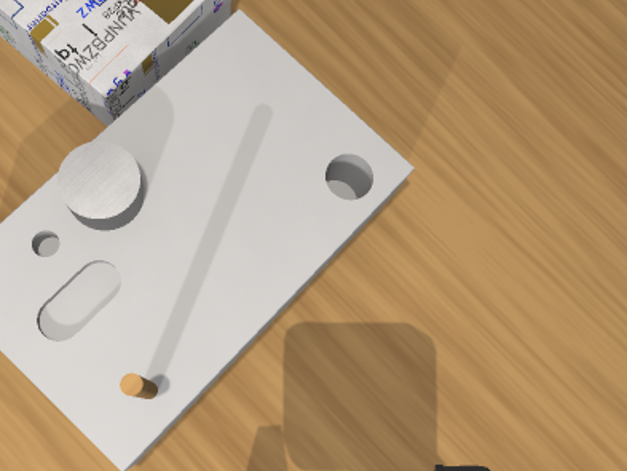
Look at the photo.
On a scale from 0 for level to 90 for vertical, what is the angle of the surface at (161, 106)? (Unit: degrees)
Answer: 0 degrees
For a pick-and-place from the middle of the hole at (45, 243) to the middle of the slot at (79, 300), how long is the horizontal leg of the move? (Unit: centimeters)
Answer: 3 centimeters
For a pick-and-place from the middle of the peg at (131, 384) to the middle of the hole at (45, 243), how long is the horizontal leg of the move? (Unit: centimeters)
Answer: 8 centimeters
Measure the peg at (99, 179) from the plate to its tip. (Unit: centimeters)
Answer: 2 centimeters
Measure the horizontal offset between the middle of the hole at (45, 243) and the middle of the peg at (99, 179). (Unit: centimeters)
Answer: 4 centimeters
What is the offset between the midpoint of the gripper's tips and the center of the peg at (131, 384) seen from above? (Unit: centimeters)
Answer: 5 centimeters
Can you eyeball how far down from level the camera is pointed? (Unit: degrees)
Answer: 73 degrees
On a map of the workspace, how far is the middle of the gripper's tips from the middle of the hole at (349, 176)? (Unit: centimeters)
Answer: 13 centimeters
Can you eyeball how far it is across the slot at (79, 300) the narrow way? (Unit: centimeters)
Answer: 2 centimeters
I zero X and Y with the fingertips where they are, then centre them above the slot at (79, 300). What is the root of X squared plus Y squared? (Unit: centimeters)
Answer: 10 centimeters
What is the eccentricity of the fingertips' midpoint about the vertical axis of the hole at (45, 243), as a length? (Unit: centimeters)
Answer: 13 centimeters
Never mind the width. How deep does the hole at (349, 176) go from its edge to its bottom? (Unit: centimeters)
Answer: 4 centimeters
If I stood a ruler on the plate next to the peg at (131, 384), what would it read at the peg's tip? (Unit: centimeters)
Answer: 7 centimeters
